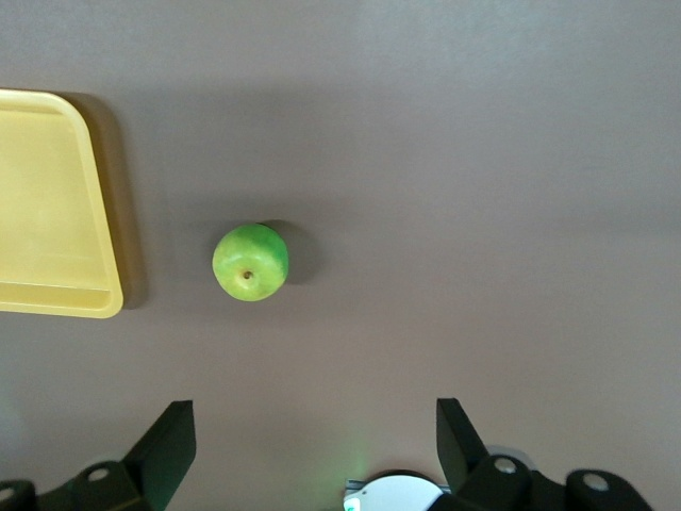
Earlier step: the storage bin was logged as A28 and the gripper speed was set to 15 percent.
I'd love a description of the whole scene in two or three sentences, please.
Seen from above, a green apple rests on a smooth greyish surface, with a shallow yellow tray partly in view to its left. Two black gripper fingers reach in from the bottom edge, and a white rounded object with a small greenish glow is partly visible between them. The rest of the surface is empty.
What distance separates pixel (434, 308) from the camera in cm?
50.7 cm
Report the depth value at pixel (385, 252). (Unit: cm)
47.9 cm
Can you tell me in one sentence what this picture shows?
A green apple sits on a plain greyish surface near a yellow tray, with dark gripper fingers at the bottom of the view.
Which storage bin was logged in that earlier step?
The storage bin was logged as A28.
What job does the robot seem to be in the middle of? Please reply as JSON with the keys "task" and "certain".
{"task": "possibly picking up the green apple and placing it in the yellow tray", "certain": false}
